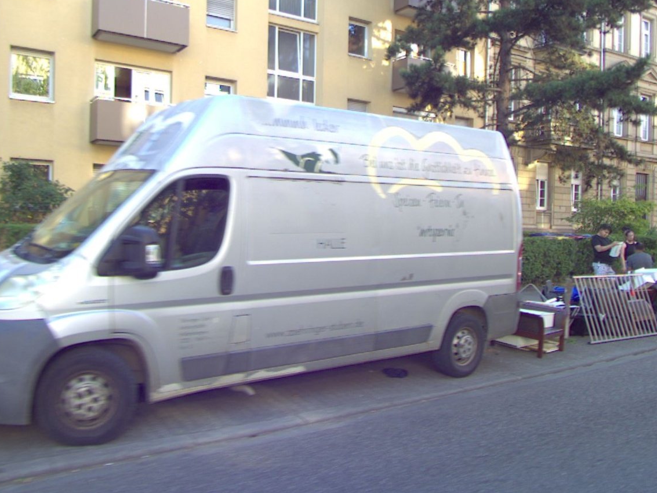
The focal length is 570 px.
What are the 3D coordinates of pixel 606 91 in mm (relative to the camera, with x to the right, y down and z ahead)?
(7391, -4025, 16105)

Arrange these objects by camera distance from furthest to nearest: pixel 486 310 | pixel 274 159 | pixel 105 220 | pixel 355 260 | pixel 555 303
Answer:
pixel 555 303
pixel 486 310
pixel 355 260
pixel 274 159
pixel 105 220

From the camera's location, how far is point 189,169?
431 cm

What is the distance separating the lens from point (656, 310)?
10.3 meters

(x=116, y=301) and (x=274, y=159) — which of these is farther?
(x=274, y=159)

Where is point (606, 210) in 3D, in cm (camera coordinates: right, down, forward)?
(1004, -129, 2206)

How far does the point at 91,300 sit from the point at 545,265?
13.0 metres

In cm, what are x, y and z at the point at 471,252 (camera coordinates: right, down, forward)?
(154, 5, 646)

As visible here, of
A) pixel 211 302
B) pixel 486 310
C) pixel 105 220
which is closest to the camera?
pixel 105 220

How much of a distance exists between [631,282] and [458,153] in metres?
5.90

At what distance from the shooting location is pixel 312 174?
5.10 m

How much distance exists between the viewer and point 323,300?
5.20 metres

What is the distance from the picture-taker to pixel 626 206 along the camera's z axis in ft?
67.8

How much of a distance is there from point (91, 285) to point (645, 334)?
848cm

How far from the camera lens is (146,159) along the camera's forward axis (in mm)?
4315

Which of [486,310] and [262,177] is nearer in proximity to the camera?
[262,177]

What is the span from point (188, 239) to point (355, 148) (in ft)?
5.90

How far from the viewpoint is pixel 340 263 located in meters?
5.23

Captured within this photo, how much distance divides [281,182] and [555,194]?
82.5 ft

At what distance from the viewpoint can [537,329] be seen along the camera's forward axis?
300 inches

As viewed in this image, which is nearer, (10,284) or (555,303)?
(10,284)

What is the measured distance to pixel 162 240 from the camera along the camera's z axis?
163 inches

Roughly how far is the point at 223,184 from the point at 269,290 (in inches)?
37.3
